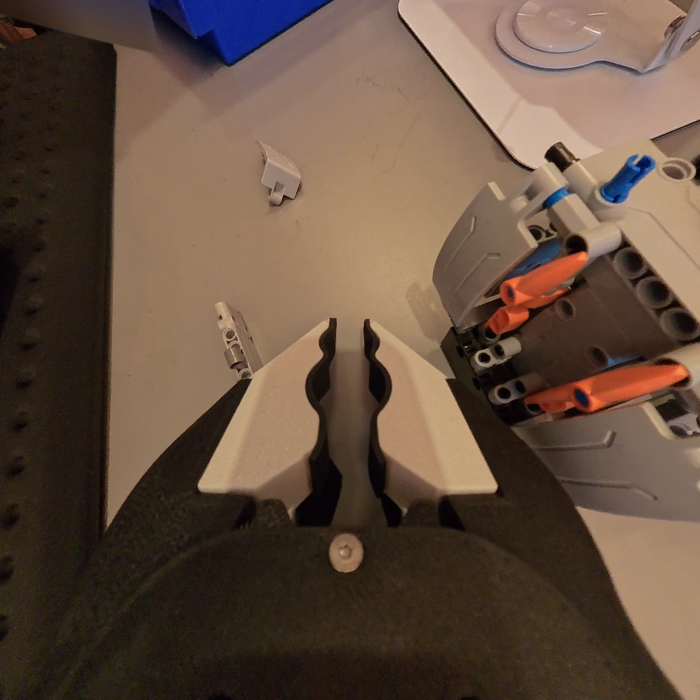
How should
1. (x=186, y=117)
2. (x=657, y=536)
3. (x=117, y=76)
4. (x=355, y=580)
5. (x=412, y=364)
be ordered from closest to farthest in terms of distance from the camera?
(x=355, y=580) < (x=412, y=364) < (x=657, y=536) < (x=186, y=117) < (x=117, y=76)

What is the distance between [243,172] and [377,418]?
0.706 feet

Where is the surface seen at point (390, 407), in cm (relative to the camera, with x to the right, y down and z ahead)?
(1.2, 1.6, 8.4)

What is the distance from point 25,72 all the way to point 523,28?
1.280 ft

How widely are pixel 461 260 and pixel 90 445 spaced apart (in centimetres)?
19.9

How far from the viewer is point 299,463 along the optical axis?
6.8cm

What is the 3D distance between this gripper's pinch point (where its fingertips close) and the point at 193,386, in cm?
9.8

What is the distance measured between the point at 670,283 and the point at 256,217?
205 mm

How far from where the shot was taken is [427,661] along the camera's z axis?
1.54 inches

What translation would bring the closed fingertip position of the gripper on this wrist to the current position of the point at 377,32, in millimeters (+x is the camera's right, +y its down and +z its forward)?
(22, -249, 92)

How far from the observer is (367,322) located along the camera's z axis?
5.17 inches

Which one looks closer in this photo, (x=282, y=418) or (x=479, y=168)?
(x=282, y=418)

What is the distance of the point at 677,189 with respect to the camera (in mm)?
67

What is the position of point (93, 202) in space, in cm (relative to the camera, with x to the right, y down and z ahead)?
(-17.7, -10.2, 20.3)

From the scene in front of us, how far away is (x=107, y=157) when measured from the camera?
0.224 meters

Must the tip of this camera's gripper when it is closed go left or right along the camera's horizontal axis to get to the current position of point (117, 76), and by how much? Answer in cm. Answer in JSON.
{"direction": "left", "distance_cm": 20.7}

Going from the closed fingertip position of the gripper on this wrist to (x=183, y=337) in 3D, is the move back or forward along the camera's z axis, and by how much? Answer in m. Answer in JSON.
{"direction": "forward", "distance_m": 0.025}

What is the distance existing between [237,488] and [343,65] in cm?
31.2

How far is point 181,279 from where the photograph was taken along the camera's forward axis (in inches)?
7.50

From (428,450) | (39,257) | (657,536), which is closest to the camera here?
(428,450)

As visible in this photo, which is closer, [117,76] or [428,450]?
[428,450]

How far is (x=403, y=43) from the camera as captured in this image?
0.777 feet

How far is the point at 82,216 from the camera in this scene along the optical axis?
0.195 m

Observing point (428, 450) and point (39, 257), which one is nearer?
point (428, 450)

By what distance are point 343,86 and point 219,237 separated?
0.157 m

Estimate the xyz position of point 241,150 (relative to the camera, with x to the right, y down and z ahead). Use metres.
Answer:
(-0.081, -0.149, 0.219)

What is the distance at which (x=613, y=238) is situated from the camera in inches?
2.59
